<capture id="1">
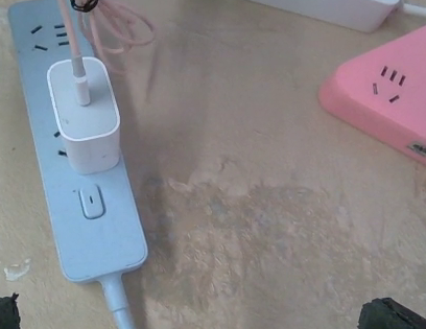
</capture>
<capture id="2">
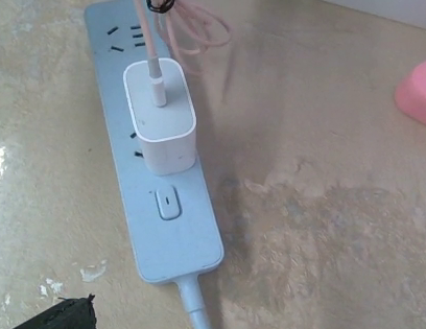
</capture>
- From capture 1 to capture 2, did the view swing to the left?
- yes
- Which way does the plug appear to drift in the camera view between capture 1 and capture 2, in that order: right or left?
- right
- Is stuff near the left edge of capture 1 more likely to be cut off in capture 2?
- no
